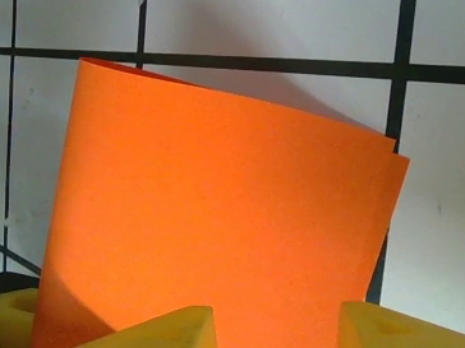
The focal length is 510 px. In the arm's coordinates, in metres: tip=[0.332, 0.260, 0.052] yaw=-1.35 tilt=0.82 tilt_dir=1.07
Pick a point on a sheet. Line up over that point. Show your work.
Sheet: pixel (213, 228)
Where the gripper would land: (378, 286)
Gap right in the image ≈ -0.034 m
Gap up in the image ≈ 0.015 m
Image right, in the arm's axes = (cos(yaw), sin(yaw)) = (cos(-1.35), sin(-1.35)) = (0.219, -0.976)
Image up, in the arm's axes = (-sin(yaw), cos(yaw)) = (0.976, 0.219)
Move = gap right · image right + gap up · image up = -0.034 · (0.219, -0.976) + 0.015 · (0.976, 0.219) = (0.007, 0.036) m
Goal = tip + move = (0.332, 0.260) + (0.007, 0.036) = (0.339, 0.296) m
Distance to move = √(0.007² + 0.036²) = 0.037 m
Lined up already (within 0.02 m)? 0.037 ≥ 0.02, so no
